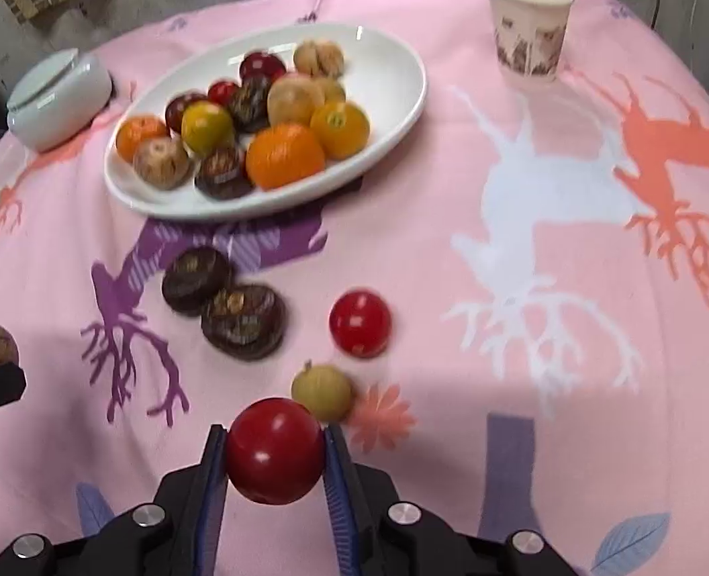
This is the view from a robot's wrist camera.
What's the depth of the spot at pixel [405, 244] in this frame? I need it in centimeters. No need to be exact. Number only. 23
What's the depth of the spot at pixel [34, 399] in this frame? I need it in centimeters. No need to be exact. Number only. 21
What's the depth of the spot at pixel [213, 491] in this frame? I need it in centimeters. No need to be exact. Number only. 8
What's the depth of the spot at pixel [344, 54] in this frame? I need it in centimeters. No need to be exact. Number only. 33
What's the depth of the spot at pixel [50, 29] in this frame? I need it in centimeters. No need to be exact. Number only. 81
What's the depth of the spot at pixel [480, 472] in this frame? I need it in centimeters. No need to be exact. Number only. 16
